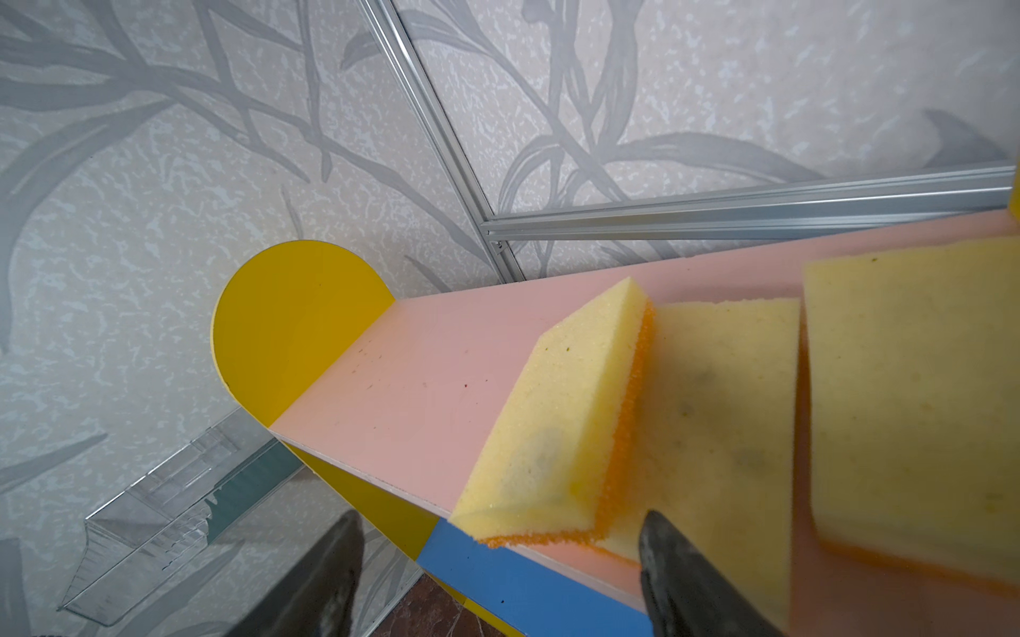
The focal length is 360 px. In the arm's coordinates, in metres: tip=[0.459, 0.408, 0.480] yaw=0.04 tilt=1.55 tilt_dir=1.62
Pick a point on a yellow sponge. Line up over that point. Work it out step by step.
Yellow sponge: at (540, 494)
Going straight down, the gripper lands at: (555, 608)
Offset right in the picture ≈ 0.006 m (as if seen from straight overhead; perspective puts the point's pixel left of the landing spot)
Offset up in the picture ≈ 0.023 m
Picture right, in the arm's axes = (cos(yaw), sin(yaw)) = (cos(0.04), sin(0.04)) = (0.999, 0.040)
Picture up, in the arm's axes = (-sin(yaw), cos(yaw)) = (-0.040, 0.999)
Move = offset right * picture right + offset up * picture up = 0.006 * (0.999, 0.040) + 0.023 * (-0.040, 0.999) = (0.005, 0.023) m
Goal = tip + move = (0.459, 0.408) + (0.005, 0.023) = (0.464, 0.431) m
Length of the move = sqrt(0.005^2 + 0.023^2) = 0.024 m
Lined up to begin with (within 0.02 m)? 0.024 >= 0.02, so no
